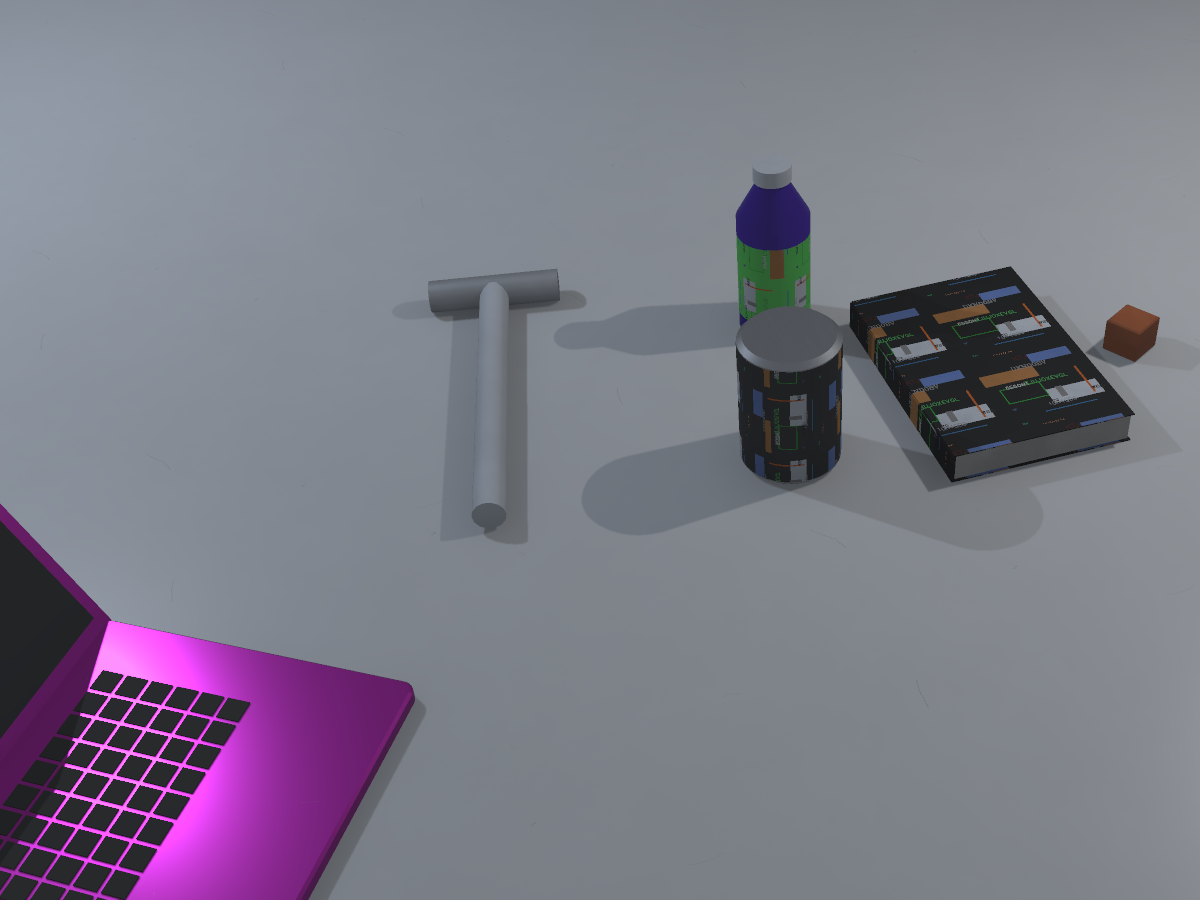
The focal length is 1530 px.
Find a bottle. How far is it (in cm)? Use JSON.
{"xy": [773, 241], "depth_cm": 117.3}
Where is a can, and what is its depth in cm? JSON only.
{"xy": [790, 394], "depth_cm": 104.5}
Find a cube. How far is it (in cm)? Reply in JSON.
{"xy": [1131, 332], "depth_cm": 116.0}
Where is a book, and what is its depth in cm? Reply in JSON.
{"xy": [988, 374], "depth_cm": 113.9}
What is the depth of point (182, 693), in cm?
98.5
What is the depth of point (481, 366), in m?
1.206
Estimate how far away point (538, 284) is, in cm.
128.9
